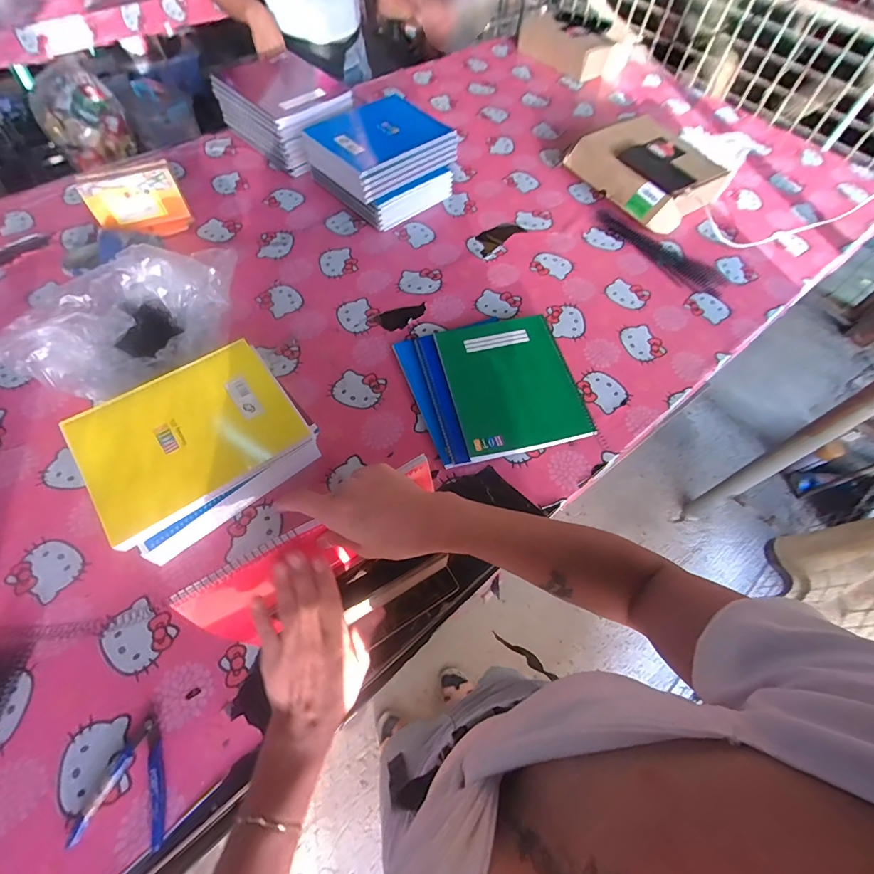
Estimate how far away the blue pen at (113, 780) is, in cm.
45.0
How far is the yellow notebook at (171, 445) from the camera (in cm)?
56.0
